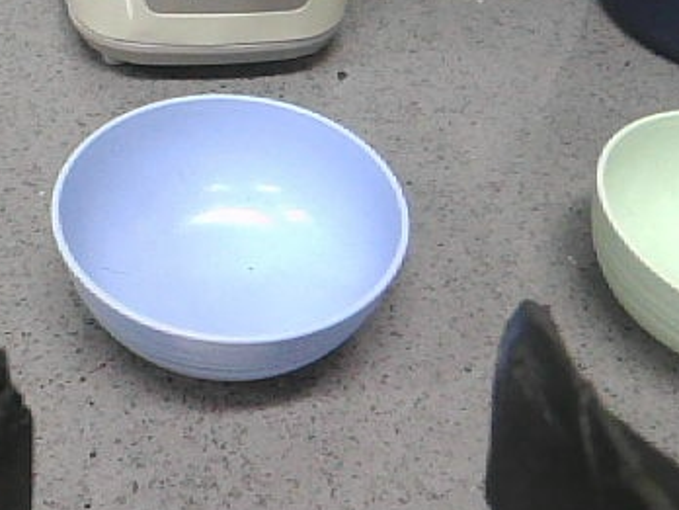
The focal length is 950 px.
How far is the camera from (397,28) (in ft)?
1.846

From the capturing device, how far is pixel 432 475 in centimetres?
35.2

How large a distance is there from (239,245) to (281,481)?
4.29 inches

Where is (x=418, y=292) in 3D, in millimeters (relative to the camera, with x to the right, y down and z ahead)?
(34, 16, 416)

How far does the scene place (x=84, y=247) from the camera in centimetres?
36.2

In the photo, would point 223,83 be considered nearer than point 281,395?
No

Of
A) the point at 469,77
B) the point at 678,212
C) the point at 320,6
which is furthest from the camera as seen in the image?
the point at 469,77

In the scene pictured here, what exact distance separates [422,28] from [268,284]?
0.238 m

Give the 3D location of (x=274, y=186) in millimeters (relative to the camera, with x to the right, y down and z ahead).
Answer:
(-28, -30, 414)

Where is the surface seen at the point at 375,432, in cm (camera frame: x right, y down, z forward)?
(1.3, 6.6, 36.1)

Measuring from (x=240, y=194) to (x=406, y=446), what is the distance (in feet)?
0.427

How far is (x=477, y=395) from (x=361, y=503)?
0.068 m

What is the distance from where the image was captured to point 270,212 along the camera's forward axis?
414 millimetres

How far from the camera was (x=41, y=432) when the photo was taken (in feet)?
1.119

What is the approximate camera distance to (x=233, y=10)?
1.538 ft

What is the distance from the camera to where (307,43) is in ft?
1.637

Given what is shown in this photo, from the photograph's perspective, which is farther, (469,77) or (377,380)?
(469,77)

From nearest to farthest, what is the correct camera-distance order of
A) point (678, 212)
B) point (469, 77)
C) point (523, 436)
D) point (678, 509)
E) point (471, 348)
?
point (678, 509)
point (523, 436)
point (471, 348)
point (678, 212)
point (469, 77)

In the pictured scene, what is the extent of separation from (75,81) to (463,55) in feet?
0.717

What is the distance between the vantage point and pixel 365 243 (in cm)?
38.2

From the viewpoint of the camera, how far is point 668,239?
0.446 metres

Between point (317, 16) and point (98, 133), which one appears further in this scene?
point (317, 16)

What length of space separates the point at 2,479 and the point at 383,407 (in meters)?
0.279
